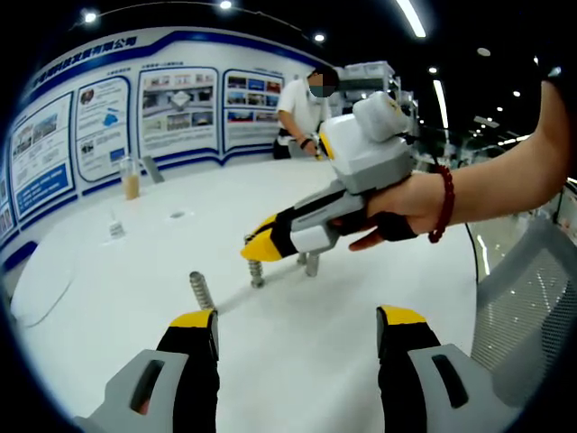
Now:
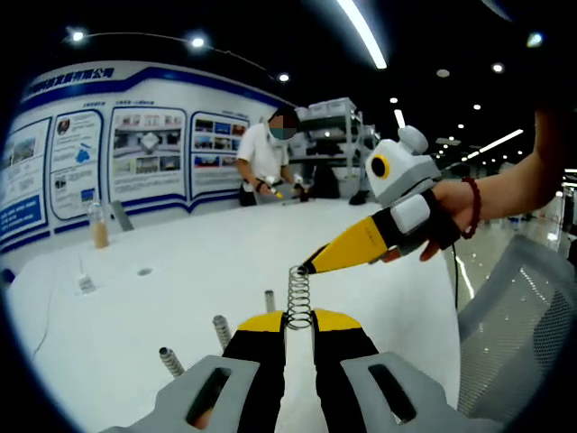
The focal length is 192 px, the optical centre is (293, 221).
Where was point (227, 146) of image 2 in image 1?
[261, 102]
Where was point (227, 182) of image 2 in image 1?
[261, 137]
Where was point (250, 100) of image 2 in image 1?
[284, 58]
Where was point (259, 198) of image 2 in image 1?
[293, 152]
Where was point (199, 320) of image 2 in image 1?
[228, 257]
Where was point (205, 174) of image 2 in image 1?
[238, 129]
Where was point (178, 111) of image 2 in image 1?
[209, 69]
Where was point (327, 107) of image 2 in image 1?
[365, 69]
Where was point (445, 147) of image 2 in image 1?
[483, 127]
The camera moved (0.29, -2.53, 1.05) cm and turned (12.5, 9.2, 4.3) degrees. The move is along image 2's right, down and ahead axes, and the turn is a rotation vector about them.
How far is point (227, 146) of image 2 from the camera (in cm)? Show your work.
Same point in image 1: (261, 102)
Lens distortion: too large to triangulate
Depth ≈ 237.5 cm
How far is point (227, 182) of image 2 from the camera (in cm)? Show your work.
Same point in image 1: (261, 137)
Lens distortion: too large to triangulate
Depth ≈ 249.0 cm
